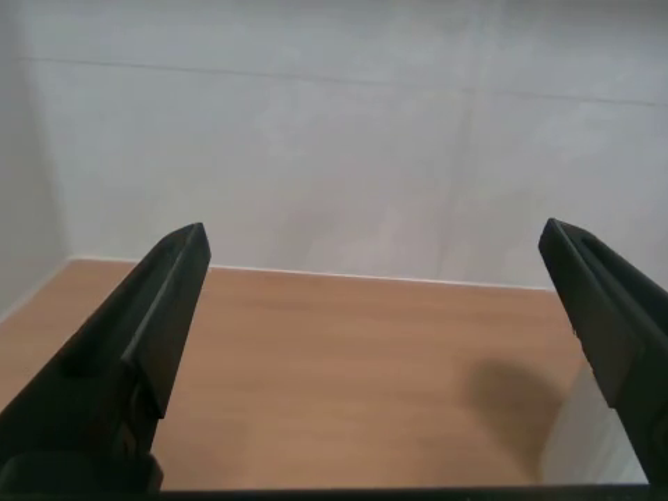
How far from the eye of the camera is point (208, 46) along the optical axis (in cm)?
79.0

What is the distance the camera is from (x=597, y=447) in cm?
46.1

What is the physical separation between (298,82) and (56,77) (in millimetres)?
435

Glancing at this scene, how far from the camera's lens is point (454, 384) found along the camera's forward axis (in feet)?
2.297

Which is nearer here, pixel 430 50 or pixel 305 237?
pixel 430 50

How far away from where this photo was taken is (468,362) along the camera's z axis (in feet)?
2.466

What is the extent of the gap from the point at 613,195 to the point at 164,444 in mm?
920

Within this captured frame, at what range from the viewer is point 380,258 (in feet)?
3.216

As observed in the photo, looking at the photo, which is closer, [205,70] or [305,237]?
[205,70]

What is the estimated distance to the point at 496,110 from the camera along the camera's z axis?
83.0cm

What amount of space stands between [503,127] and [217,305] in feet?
2.055

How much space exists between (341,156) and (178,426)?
0.544m

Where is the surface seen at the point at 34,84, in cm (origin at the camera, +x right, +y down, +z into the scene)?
(-54.1, -30.0, 82.5)

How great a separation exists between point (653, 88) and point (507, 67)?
277mm

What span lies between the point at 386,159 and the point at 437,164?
0.331ft

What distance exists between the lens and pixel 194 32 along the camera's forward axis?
0.782 meters

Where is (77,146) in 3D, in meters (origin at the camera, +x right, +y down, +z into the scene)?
(-0.493, -0.199, 0.878)

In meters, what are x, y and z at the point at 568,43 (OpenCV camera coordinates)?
(0.407, -0.359, 0.776)

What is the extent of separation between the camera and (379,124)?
2.773 feet

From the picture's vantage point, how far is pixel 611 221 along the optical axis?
3.059ft

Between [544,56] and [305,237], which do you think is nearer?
[544,56]
